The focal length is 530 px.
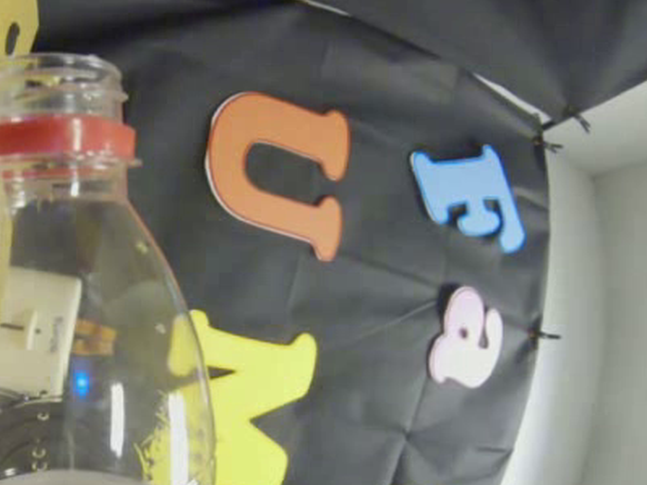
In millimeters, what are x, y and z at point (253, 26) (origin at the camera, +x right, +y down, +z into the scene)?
(-86, -511, 1031)

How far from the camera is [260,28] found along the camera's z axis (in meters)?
1.039

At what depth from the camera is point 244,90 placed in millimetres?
994

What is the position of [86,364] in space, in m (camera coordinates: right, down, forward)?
(-0.036, 0.021, 0.074)

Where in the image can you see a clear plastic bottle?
(52, 404)

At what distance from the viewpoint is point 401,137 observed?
4.025ft

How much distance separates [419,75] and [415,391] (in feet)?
2.771

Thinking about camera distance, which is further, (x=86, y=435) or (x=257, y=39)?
(x=257, y=39)

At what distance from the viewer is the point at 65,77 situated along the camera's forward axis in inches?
3.33

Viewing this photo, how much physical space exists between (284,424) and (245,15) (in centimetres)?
92.3

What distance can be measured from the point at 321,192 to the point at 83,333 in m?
0.987

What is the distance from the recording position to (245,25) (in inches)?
40.18

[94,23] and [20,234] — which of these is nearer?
[20,234]

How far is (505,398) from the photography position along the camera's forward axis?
4.422ft

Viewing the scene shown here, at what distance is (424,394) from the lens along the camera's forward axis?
3.803 feet

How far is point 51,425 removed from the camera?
6.9 cm

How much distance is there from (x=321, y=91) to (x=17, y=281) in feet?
3.608

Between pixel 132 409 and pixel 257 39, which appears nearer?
pixel 132 409
